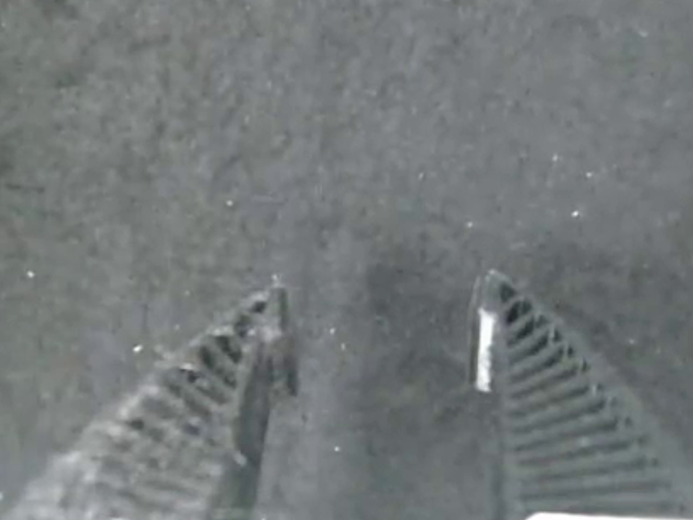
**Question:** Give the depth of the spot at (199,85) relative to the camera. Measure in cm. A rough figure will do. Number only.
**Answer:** 15

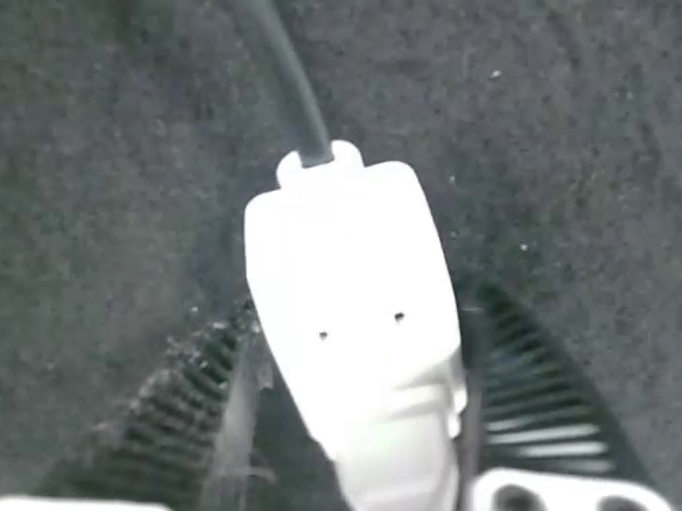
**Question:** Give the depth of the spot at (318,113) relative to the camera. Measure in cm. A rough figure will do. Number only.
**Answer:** 10

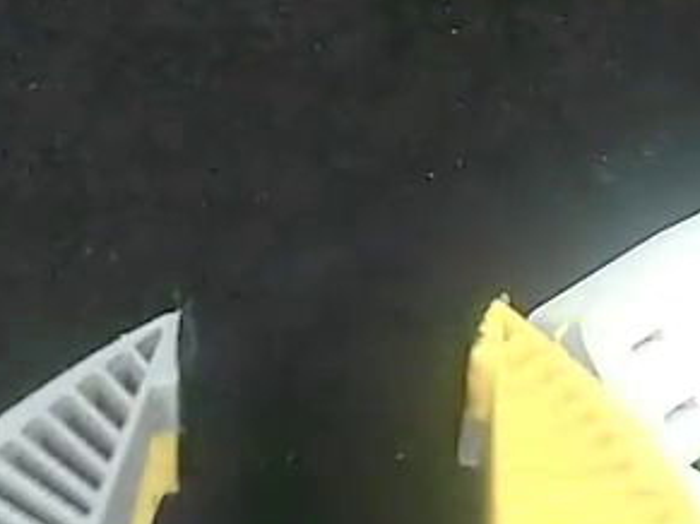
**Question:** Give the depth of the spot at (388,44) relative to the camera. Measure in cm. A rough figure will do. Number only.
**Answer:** 18

